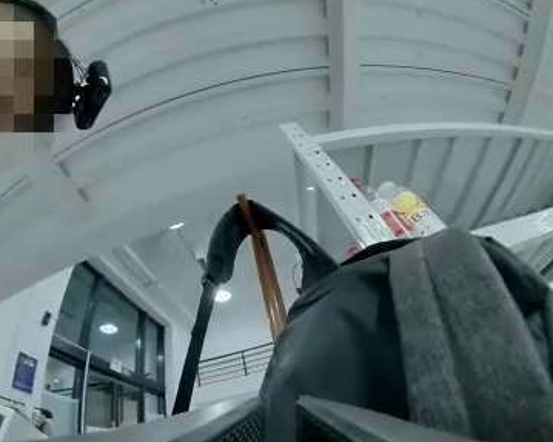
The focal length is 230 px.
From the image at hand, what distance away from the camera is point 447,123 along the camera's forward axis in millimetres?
644

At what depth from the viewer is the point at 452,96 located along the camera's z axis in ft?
5.44

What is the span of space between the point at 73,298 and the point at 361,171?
4.60 metres

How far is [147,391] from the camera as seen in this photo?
360.7 centimetres

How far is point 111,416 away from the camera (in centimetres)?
254.3

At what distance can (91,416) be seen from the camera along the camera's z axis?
7.193ft

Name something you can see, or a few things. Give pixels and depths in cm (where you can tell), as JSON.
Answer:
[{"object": "grey-backed backpack", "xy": [452, 344]}, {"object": "pole", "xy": [265, 259], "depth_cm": 41.9}]

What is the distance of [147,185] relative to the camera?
5.139 feet

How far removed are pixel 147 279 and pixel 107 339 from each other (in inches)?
55.04

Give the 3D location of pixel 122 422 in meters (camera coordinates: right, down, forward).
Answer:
(-2.789, 3.312, 2.636)

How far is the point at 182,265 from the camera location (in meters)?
4.27

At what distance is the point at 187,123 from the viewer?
56.61 inches

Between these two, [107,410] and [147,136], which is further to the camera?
[107,410]

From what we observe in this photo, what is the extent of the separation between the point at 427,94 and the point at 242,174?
5.179 feet

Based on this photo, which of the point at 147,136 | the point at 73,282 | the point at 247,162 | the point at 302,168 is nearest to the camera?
the point at 302,168

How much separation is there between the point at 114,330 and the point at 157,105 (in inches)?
172.22

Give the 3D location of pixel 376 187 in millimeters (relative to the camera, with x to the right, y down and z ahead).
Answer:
(323, -119, 739)

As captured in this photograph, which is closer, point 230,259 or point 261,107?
point 230,259
